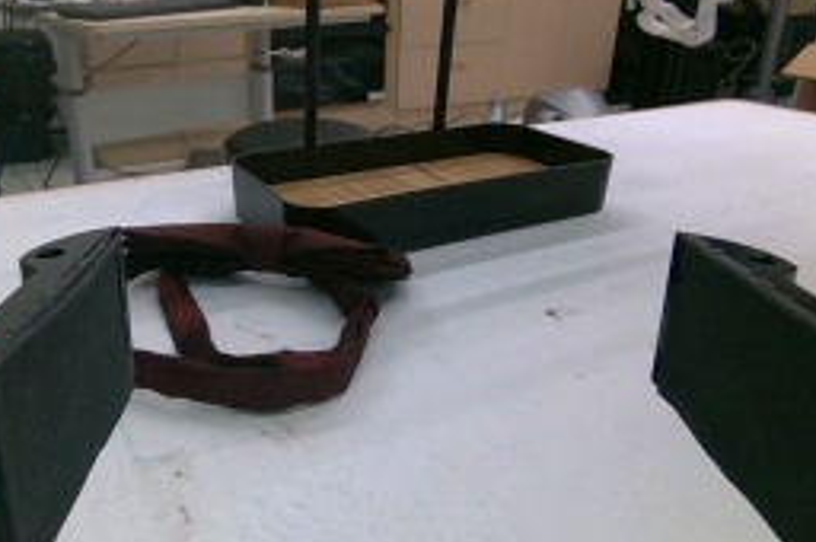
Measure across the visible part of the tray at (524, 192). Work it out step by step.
Real size ≈ 20.3 cm
Opposite edges: (236, 211), (610, 167)
Apparent size = √((610 - 236)² + (211 - 167)²) = 377 px
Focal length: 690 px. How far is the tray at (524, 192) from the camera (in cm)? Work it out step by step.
Depth = focal length · real size / apparent size = 690 · 20.3 / 377 = 37.2 cm
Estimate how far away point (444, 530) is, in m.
0.175
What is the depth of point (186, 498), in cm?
18.5
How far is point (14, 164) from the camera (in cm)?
267.8
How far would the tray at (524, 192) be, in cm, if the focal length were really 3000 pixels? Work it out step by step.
Depth = focal length · real size / apparent size = 3000 · 20.3 / 377 = 161.5 cm
